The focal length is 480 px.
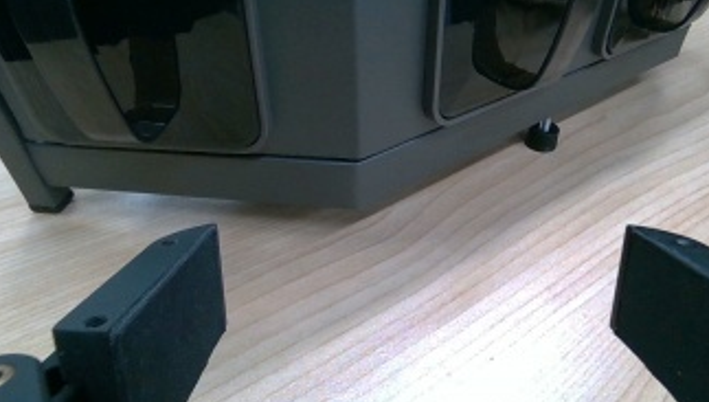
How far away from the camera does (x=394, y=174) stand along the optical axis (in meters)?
0.167

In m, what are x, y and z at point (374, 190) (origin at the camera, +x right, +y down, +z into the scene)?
(0.007, -0.004, 0.164)

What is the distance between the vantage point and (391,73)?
5.62 inches

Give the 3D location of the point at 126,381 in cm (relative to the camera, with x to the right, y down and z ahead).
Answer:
(-3.2, 2.5, 6.6)

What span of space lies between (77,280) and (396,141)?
0.378ft

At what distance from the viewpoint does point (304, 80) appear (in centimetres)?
13.9

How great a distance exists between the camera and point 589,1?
0.146 m

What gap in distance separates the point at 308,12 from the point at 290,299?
8.7 cm

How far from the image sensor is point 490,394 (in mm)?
129

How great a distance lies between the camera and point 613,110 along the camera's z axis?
25.9 cm

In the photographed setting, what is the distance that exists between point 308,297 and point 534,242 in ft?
0.286

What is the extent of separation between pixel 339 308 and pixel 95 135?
86mm

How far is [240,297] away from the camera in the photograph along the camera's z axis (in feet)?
0.513

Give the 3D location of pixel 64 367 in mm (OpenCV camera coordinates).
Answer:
(-40, 23, 66)

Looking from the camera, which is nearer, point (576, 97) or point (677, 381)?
point (677, 381)

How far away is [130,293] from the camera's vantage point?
0.073 m

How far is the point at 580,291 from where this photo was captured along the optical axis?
0.159 m

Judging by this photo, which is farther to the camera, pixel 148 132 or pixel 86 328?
pixel 148 132

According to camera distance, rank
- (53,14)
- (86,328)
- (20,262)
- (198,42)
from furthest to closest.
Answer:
(20,262) → (198,42) → (53,14) → (86,328)

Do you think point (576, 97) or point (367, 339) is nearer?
point (367, 339)

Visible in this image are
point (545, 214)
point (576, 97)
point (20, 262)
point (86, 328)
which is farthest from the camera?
point (576, 97)

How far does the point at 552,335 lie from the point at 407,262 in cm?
5.3

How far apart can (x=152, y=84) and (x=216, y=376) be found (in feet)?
0.277
